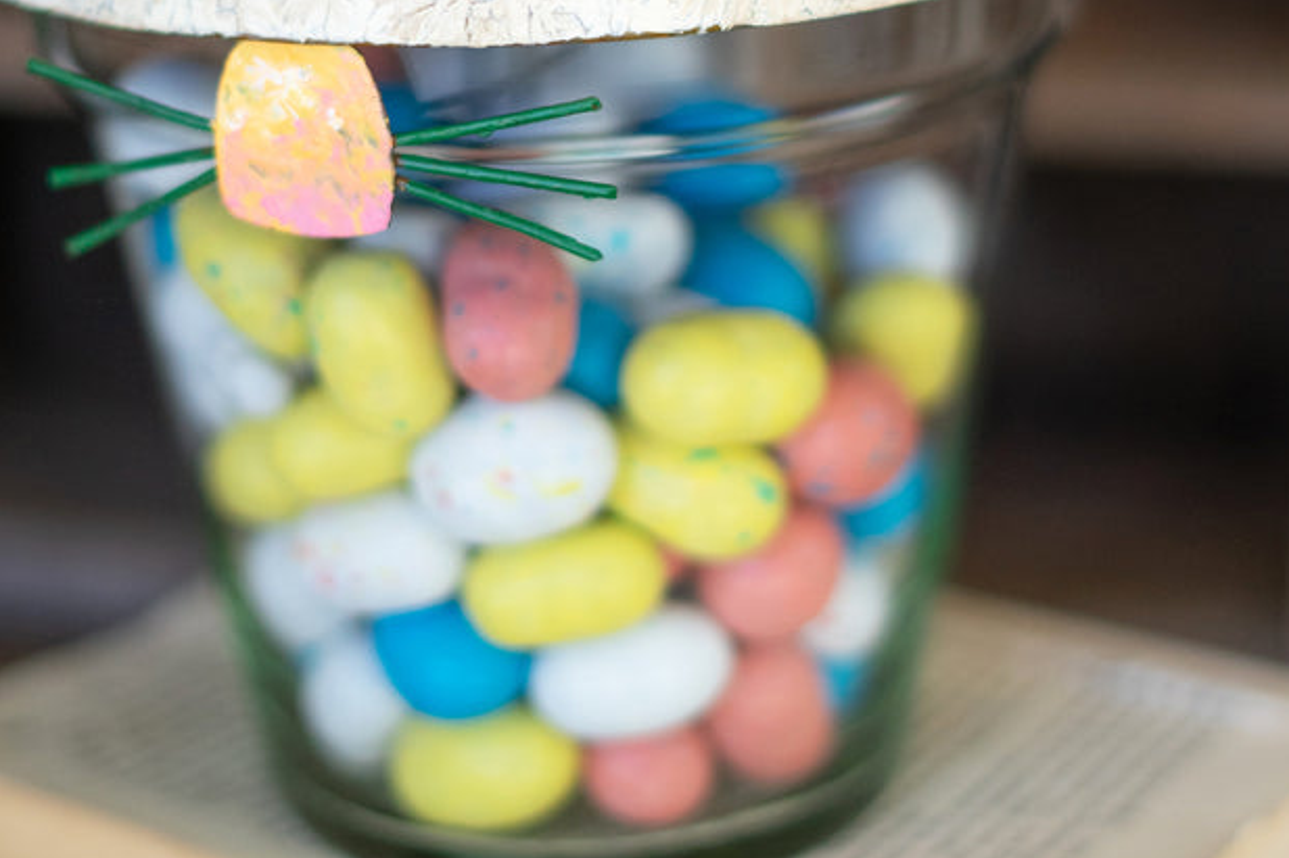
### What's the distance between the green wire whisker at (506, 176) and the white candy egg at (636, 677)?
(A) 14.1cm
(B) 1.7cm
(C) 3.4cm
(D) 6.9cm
(D)

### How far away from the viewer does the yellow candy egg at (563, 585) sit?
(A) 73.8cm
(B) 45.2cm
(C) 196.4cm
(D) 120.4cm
(B)

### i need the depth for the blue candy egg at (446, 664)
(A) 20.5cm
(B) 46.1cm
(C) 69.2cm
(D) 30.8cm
(B)

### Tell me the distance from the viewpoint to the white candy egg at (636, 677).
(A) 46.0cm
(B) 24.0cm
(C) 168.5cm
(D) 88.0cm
(A)

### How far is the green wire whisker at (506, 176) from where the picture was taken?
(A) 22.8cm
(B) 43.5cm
(B)

